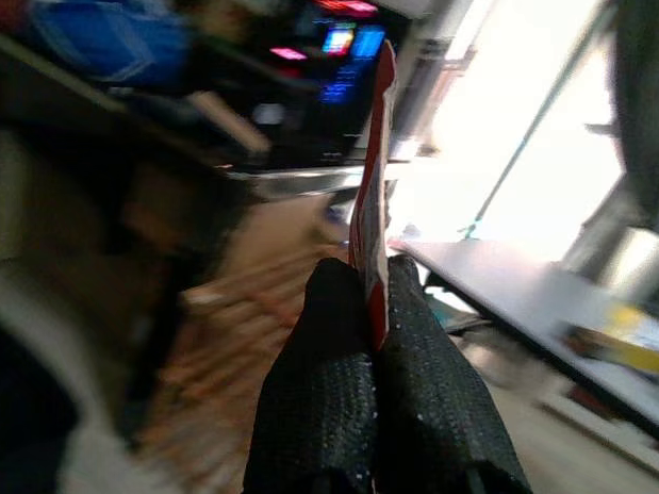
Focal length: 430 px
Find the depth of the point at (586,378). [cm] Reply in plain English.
The distance from the camera to the point at (586,378) is 53.3 cm.
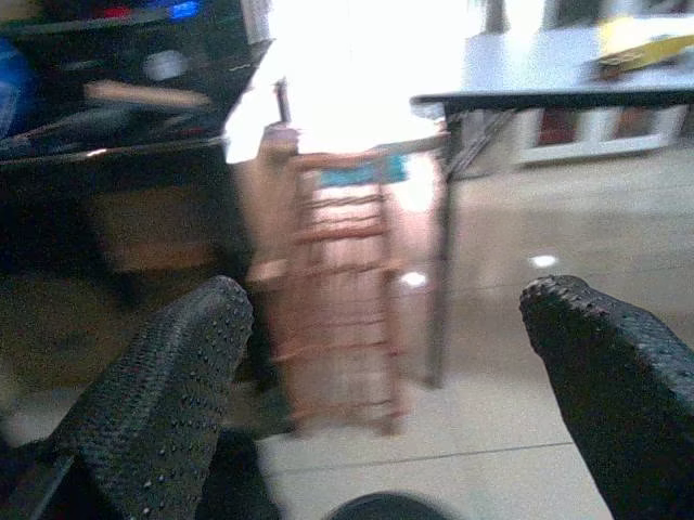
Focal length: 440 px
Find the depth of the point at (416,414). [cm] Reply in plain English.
The distance from the camera to the point at (416,414) is 94.3 cm.
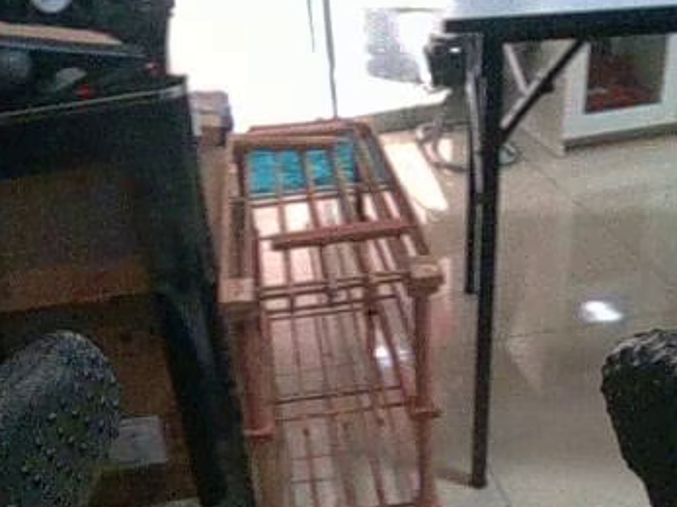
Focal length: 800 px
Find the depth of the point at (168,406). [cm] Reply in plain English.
The distance from the camera to the point at (168,406) is 102.8 cm.
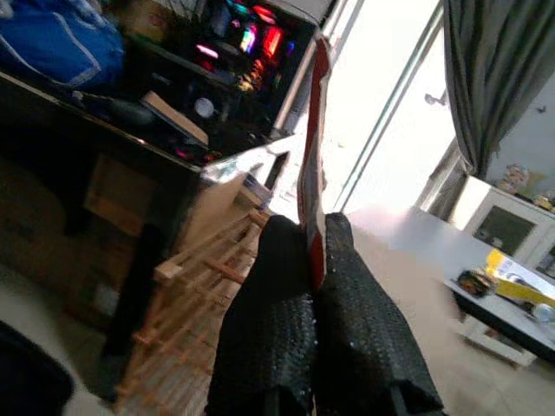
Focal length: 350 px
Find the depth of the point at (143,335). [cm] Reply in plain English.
The distance from the camera to the point at (143,335) is 74.9 cm.
